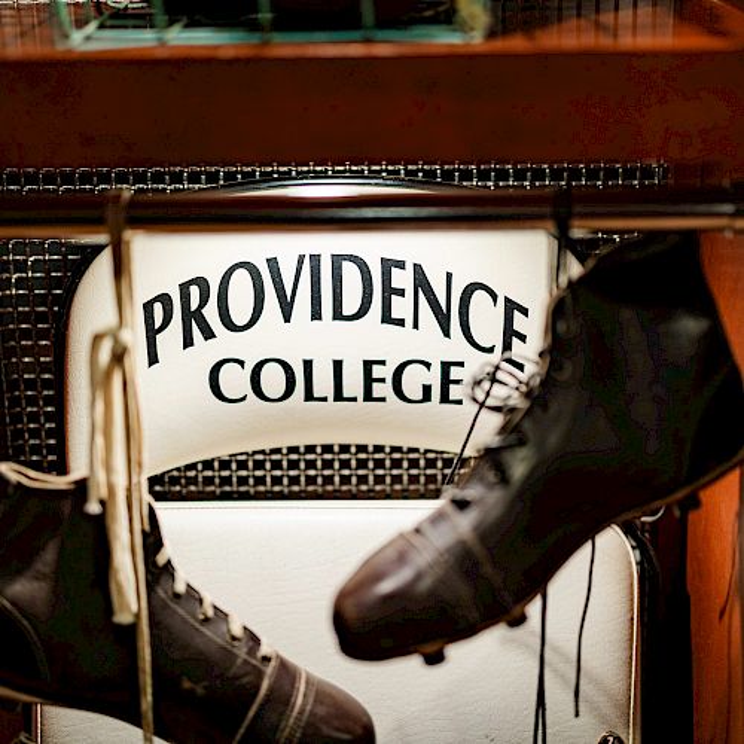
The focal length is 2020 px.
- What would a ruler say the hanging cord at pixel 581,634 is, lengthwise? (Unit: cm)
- About 11.5 centimetres.
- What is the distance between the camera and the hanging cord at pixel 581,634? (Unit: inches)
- About 50.9 inches.
